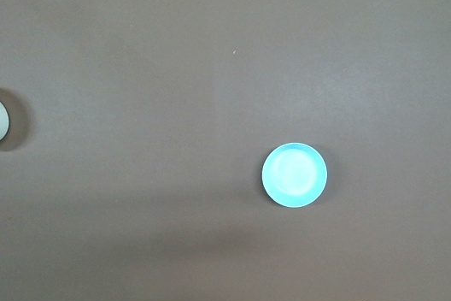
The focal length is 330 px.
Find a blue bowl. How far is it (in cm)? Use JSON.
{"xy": [295, 168], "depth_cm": 63.3}
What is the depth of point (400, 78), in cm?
61.1
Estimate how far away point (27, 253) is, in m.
0.689
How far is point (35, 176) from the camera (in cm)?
65.8
